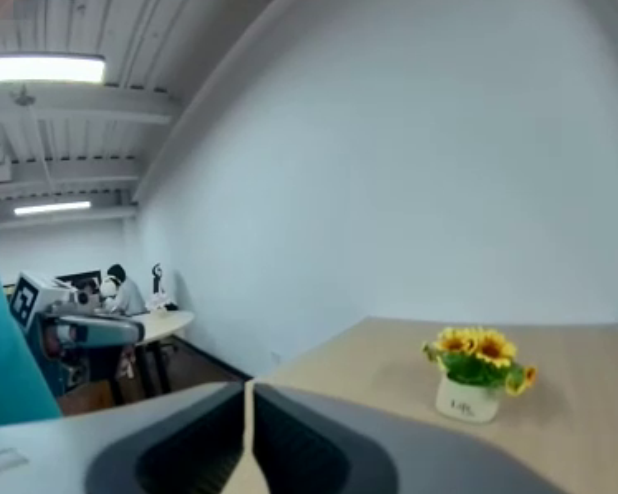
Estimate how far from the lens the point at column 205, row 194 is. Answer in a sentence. The point at column 205, row 194 sits about 208 cm away.
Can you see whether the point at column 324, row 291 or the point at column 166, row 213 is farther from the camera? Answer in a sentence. The point at column 166, row 213 is further.
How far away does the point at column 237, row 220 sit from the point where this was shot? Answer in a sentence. I'd say 180 cm.
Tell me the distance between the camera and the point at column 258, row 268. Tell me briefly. Approximately 170 cm.
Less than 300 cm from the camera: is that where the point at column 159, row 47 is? Yes
